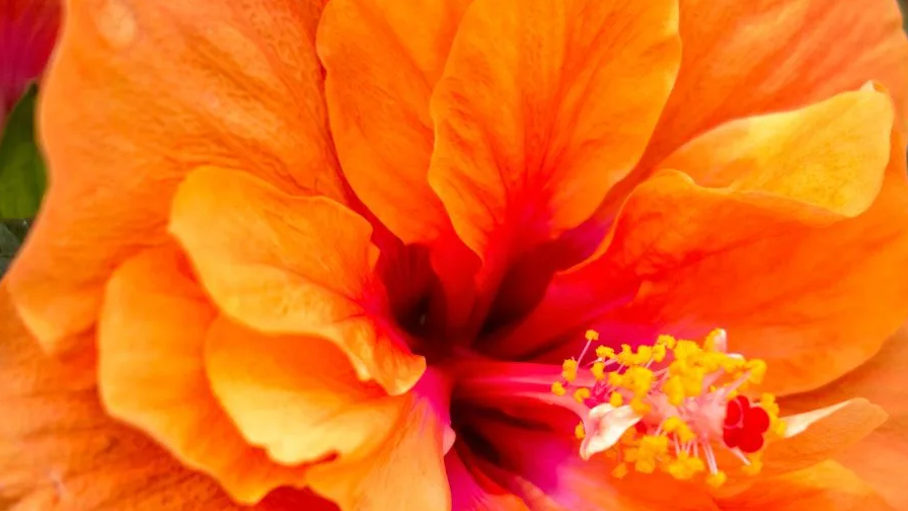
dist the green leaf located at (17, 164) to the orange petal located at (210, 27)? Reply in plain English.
Close to 2.0 inches.
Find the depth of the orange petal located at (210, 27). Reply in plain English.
Around 8.4 inches.
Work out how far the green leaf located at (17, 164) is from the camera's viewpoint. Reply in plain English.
10.0 inches.
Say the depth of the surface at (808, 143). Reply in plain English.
9.3 inches or so.
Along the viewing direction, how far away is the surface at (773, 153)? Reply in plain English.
Roughly 9.4 inches from the viewpoint.
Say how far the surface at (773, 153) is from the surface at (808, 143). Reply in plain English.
~0.2 inches
